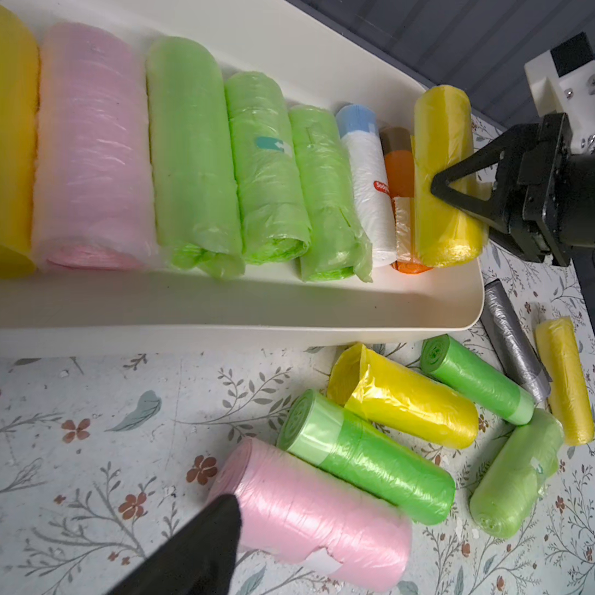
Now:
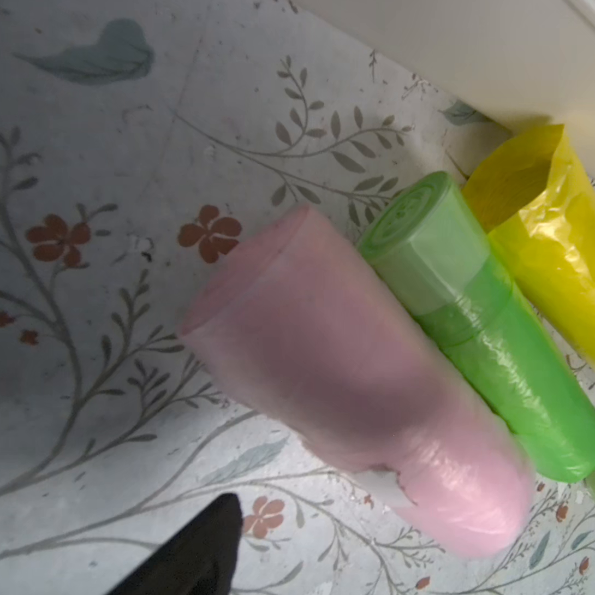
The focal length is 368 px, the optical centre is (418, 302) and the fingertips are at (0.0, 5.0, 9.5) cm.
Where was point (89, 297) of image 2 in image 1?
[150, 528]
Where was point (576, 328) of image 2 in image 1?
[414, 430]
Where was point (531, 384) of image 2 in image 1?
[391, 473]
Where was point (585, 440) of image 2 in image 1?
[438, 491]
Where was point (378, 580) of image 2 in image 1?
out of view
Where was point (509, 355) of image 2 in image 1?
[372, 463]
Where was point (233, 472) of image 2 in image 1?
out of view
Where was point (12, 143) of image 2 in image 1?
[108, 469]
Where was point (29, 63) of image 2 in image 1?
[110, 431]
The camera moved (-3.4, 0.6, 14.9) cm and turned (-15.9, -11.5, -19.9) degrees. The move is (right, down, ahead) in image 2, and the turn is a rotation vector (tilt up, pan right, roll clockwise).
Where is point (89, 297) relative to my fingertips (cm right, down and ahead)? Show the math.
Match in image 1: (150, 528)
Lens distortion: small
Without the rotation = (150, 528) rotated by (15.9, 11.5, 19.9) degrees = (233, 320)
Shift in x = 233 - 89 = 144 px
Pixels from centre = 233 - 418 = -185 px
Depth = (focal length * move right - pixels from centre * move ahead) / shift = (368 * (-3.4) - (-185) * 14.9) / 144 = (-1251.2 - (-2756.5)) / 144 = 1505.3 / 144 = 10.5 cm
Right of the camera = (x - centre x) * depth / focal length = (89 - 418) * 10.5 / 368 = -9.4 cm
Down from the camera = (y - centre y) * depth / focal length = (297 - 302) * 10.5 / 368 = -0.1 cm
From the fingertips = (right, down, depth) - fingertips = (-9.4, -0.1, 10.5) - (0.0, 5.0, 9.5) = (-9.4, -5.1, 1.0) cm
Between the fingers? no
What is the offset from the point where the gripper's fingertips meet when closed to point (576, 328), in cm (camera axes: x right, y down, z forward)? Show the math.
Match in image 1: (414, 430)
Lens distortion: small
Without the rotation = (414, 430) rotated by (15.9, 11.5, 19.9) degrees = (461, 329)
Shift in x = 461 - 576 = -115 px
Pixels from centre = 461 - 418 = 43 px
Depth = (focal length * move right - pixels from centre * move ahead) / shift = (368 * (-3.4) - 43 * 14.9) / (-115) = (-1251.2 - 640.7) / (-115) = -1891.9 / (-115) = 16.5 cm
Right of the camera = (x - centre x) * depth / focal length = (576 - 418) * 16.5 / 368 = 7.1 cm
Down from the camera = (y - centre y) * depth / focal length = (328 - 302) * 16.5 / 368 = 1.2 cm
From the fingertips = (right, down, depth) - fingertips = (7.1, 1.2, 16.5) - (0.0, 5.0, 9.5) = (7.1, -3.8, 7.0) cm
Between the fingers? no
